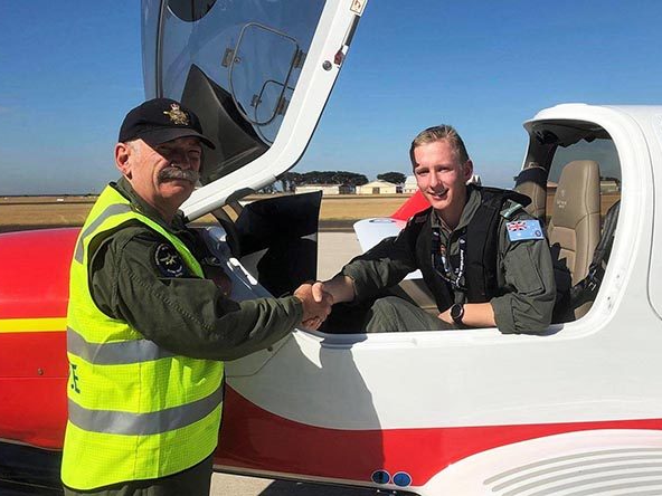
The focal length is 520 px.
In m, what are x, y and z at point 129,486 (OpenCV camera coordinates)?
(-0.49, 0.58, 1.26)

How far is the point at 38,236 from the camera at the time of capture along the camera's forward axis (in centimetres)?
204

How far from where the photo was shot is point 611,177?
83.1 inches

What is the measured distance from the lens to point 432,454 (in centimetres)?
158

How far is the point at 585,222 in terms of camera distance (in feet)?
7.77

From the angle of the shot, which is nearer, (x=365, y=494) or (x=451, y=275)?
(x=451, y=275)

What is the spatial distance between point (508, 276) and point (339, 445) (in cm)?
76

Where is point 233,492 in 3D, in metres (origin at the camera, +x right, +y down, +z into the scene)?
(-0.48, 1.21, 2.55)

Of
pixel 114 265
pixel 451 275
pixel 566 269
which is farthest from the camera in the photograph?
pixel 566 269

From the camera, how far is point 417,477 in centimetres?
160

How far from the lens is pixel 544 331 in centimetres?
152

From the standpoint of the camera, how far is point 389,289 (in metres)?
2.39

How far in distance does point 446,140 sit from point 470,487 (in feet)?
3.54

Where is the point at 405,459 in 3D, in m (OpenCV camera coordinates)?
(0.23, 0.65, 1.59)

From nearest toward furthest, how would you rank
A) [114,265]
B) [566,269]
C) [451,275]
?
[114,265], [451,275], [566,269]

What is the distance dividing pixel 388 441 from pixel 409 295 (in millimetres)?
1141

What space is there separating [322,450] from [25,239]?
4.51ft

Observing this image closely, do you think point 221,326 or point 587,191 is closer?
point 221,326

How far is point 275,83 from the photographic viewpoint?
171 centimetres

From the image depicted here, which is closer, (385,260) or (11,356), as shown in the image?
(11,356)

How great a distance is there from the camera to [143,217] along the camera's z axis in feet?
4.09

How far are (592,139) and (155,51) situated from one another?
2020 mm

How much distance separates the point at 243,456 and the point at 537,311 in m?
1.03
